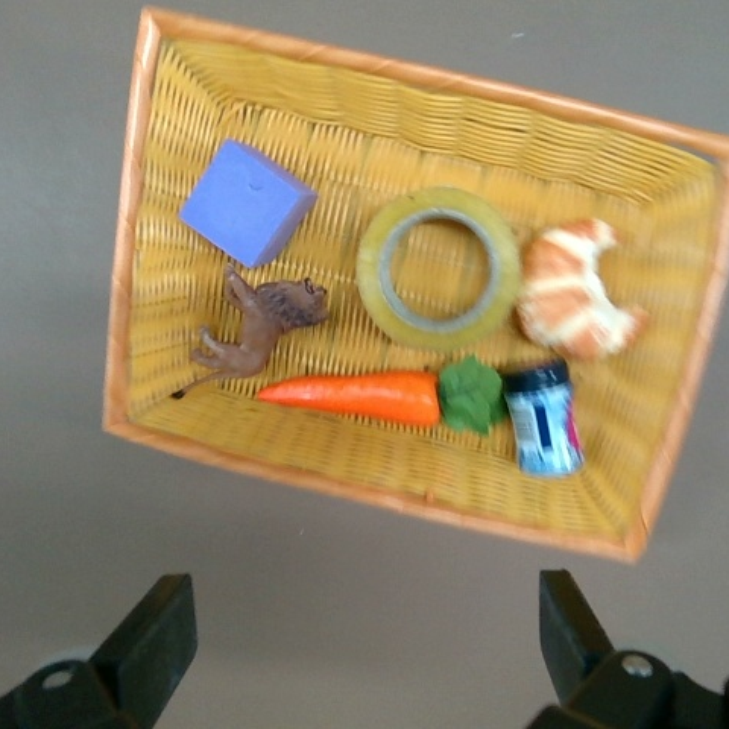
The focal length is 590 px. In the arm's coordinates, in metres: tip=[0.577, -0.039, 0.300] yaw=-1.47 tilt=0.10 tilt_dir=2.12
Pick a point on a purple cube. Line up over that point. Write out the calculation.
Purple cube: at (246, 204)
Where the gripper would land: (421, 390)
Offset right in the image ≈ -0.111 m
Offset up in the image ≈ 0.131 m
Image right, in the arm's axes = (cos(yaw), sin(yaw)) = (cos(-1.47), sin(-1.47)) = (0.101, -0.995)
Image up, in the arm's axes = (-sin(yaw), cos(yaw)) = (0.995, 0.101)
Move = offset right * image right + offset up * image up = -0.111 * (0.101, -0.995) + 0.131 * (0.995, 0.101) = (0.119, 0.124) m
Goal = tip + move = (0.577, -0.039) + (0.119, 0.124) = (0.696, 0.085) m
Distance to move = sqrt(0.119^2 + 0.124^2) = 0.172 m
Already lined up (within 0.02 m)? 0.172 >= 0.02, so no
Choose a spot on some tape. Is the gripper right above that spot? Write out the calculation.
Tape: at (436, 204)
Where the gripper would land: (421, 390)
Offset right in the image ≈ 0.011 m
Offset up in the image ≈ 0.130 m
Image right, in the arm's axes = (cos(yaw), sin(yaw)) = (cos(-1.47), sin(-1.47)) = (0.101, -0.995)
Image up, in the arm's axes = (-sin(yaw), cos(yaw)) = (0.995, 0.101)
Move = offset right * image right + offset up * image up = 0.011 * (0.101, -0.995) + 0.130 * (0.995, 0.101) = (0.130, 0.002) m
Goal = tip + move = (0.577, -0.039) + (0.130, 0.002) = (0.707, -0.037) m
Distance to move = sqrt(0.130^2 + 0.002^2) = 0.130 m
Lined up (within 0.02 m)? 0.130 >= 0.02, so no
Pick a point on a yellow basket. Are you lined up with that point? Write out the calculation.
Yellow basket: at (371, 129)
Where the gripper would land: (421, 390)
Offset right in the image ≈ -0.036 m
Offset up in the image ≈ 0.188 m
Image right, in the arm's axes = (cos(yaw), sin(yaw)) = (cos(-1.47), sin(-1.47)) = (0.101, -0.995)
Image up, in the arm's axes = (-sin(yaw), cos(yaw)) = (0.995, 0.101)
Move = offset right * image right + offset up * image up = -0.036 * (0.101, -0.995) + 0.188 * (0.995, 0.101) = (0.183, 0.055) m
Goal = tip + move = (0.577, -0.039) + (0.183, 0.055) = (0.760, 0.016) m
Distance to move = sqrt(0.183^2 + 0.055^2) = 0.191 m
Lined up (within 0.02 m)? 0.191 >= 0.02, so no
